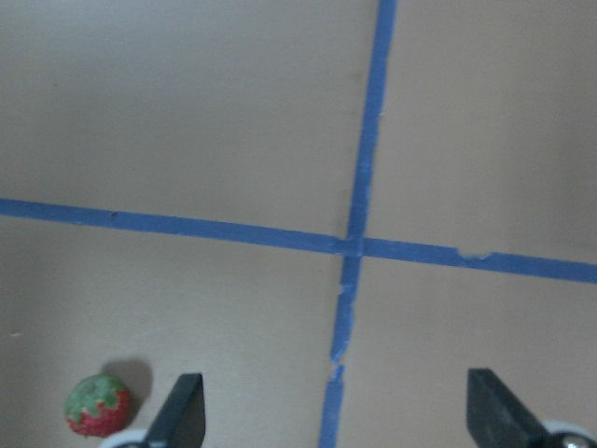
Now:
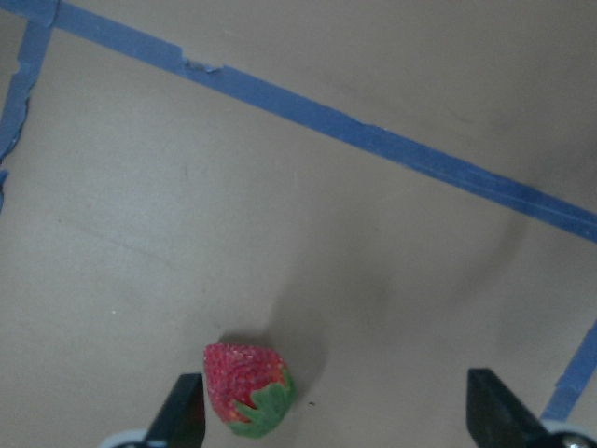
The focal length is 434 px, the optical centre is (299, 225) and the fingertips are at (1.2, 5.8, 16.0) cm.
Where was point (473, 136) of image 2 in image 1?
out of view
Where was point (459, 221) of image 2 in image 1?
out of view
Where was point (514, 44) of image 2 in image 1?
out of view
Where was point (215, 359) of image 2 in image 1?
out of view
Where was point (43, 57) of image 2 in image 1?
[358, 278]
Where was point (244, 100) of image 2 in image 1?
[513, 272]
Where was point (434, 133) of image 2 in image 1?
out of view
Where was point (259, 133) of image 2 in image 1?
[529, 293]
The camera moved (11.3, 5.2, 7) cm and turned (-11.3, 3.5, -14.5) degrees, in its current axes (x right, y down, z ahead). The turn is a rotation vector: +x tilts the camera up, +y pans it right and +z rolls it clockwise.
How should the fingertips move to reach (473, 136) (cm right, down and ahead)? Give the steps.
Same point in image 1: out of view, so can't triangulate
Estimated depth ≈ 16.0 cm
Right of the camera = (x - centre x) * depth / focal length = (473 - 299) * 16.0 / 434 = 6.4 cm
Down from the camera = (y - centre y) * depth / focal length = (136 - 225) * 16.0 / 434 = -3.3 cm
From the fingertips = (right, down, depth) - fingertips = (6.4, -3.3, 16.0) - (1.2, 5.8, 16.0) = (5.2, -9.1, 0.0) cm
Would closing now pinch that exact spot? no
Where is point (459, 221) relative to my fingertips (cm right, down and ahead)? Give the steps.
Same point in image 1: out of view, so can't triangulate
Estimated depth ≈ 16.5 cm
Right of the camera = (x - centre x) * depth / focal length = (459 - 299) * 16.5 / 434 = 6.1 cm
Down from the camera = (y - centre y) * depth / focal length = (221 - 225) * 16.5 / 434 = -0.2 cm
From the fingertips = (right, down, depth) - fingertips = (6.1, -0.2, 16.5) - (1.2, 5.8, 16.0) = (4.9, -6.0, 0.5) cm
Would closing now pinch that exact spot? no
